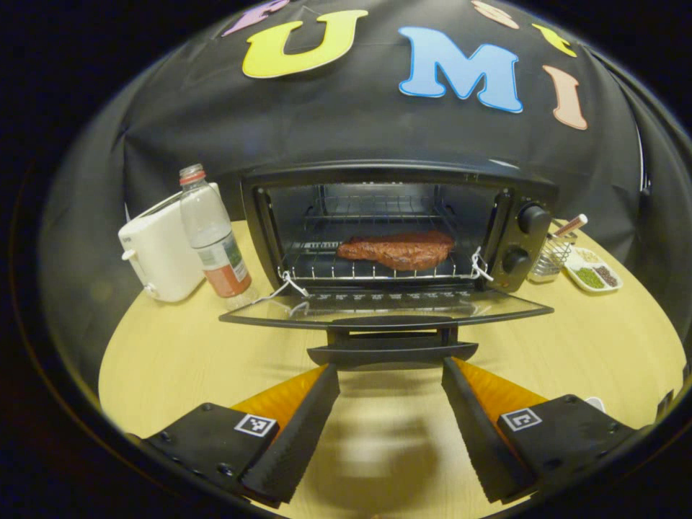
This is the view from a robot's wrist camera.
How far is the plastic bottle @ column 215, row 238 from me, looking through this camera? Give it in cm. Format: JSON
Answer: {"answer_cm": 25.6}
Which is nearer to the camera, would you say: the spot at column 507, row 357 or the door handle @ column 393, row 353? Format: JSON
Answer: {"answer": "door handle @ column 393, row 353"}
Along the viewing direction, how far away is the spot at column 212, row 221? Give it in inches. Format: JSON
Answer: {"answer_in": 9.7}
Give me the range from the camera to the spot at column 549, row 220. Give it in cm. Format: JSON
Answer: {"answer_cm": 18.8}
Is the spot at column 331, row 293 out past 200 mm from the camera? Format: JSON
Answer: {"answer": true}
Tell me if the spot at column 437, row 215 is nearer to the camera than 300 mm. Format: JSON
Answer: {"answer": false}
